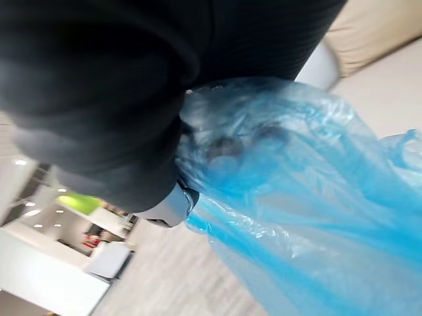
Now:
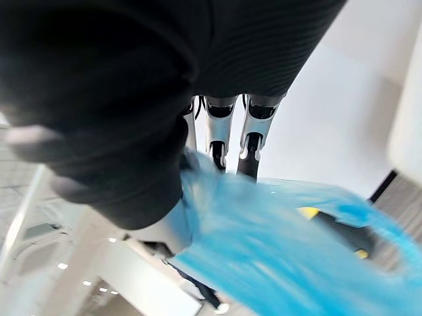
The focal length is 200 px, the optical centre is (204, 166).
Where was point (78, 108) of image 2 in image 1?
on the gripper
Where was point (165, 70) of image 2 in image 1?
on the gripper
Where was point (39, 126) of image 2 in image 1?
on the gripper
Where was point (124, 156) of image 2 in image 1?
on the gripper
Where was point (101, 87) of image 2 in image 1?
on the gripper
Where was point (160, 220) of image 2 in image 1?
on the gripper
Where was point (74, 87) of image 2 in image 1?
on the gripper
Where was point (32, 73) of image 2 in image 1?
on the gripper
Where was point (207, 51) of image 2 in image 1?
on the gripper
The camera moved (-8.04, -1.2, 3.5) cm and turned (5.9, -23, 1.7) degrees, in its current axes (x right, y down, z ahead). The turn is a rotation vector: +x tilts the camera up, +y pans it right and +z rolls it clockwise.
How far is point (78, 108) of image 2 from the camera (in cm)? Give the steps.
Same point in image 1: it moves with the camera, so can't triangulate
Estimated depth ≈ 4.5 cm
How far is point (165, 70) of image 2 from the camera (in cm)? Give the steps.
Same point in image 1: it moves with the camera, so can't triangulate
Estimated depth ≈ 5.0 cm
